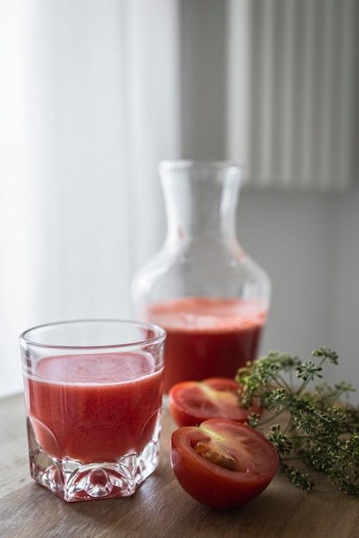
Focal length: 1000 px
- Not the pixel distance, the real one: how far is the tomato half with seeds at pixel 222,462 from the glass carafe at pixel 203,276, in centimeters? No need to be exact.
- It comes to 25 cm.
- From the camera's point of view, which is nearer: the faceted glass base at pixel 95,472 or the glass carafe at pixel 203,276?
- The faceted glass base, it seems.
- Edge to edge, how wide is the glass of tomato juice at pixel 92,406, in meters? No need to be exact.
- Just about 0.08 m.
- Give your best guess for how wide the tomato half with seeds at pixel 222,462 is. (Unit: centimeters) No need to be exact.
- Something like 6 cm.
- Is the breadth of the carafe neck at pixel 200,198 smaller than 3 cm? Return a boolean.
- False
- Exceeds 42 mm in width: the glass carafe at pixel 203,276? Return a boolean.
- True
